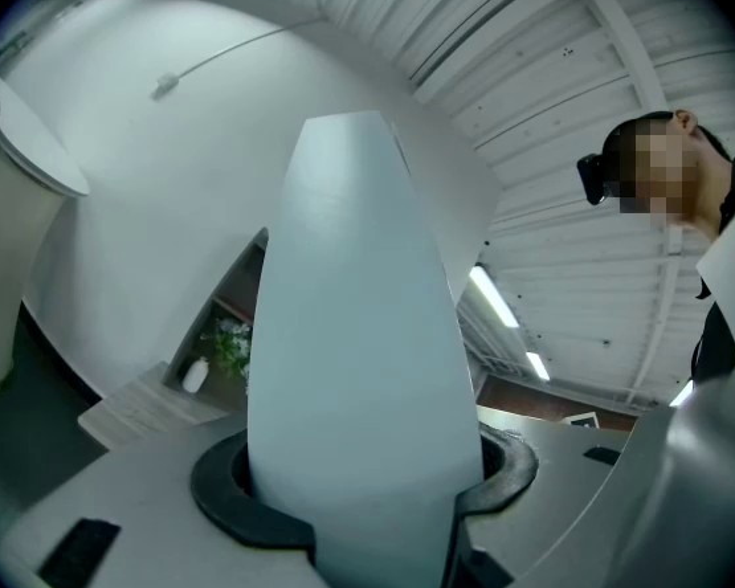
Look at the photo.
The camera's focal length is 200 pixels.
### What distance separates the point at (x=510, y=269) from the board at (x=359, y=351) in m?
about 2.72 m

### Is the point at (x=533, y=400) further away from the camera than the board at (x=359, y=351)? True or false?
true

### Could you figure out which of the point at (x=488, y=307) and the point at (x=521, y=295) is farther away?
the point at (x=488, y=307)

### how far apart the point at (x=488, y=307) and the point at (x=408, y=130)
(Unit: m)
about 2.95 m

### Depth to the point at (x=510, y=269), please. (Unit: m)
about 2.14 m

